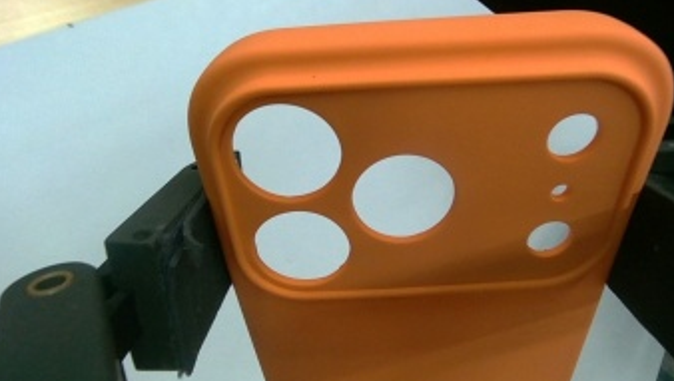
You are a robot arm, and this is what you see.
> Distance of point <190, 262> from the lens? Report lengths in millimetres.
77
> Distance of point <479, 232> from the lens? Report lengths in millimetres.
79
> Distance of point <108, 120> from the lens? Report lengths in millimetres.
307
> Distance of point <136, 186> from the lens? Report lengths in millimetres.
289
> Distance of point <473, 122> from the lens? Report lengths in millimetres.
67
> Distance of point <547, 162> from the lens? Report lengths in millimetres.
70
